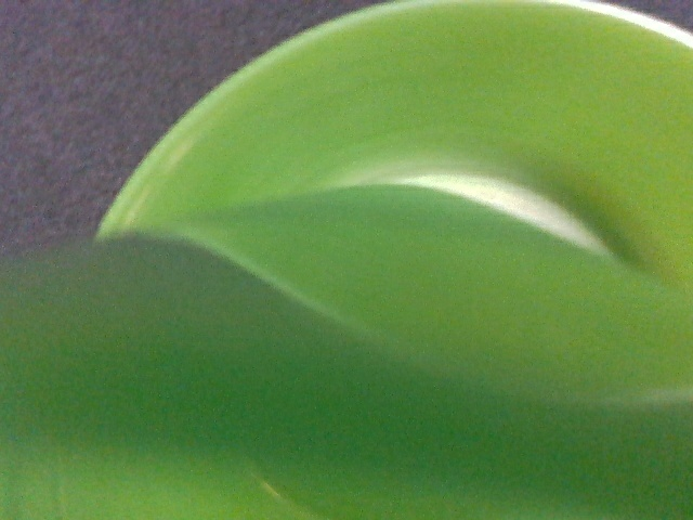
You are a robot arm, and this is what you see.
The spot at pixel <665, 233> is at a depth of 12.2 cm.
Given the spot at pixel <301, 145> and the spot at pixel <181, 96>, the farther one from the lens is the spot at pixel <181, 96>.
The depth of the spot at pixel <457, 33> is 9.3 cm.
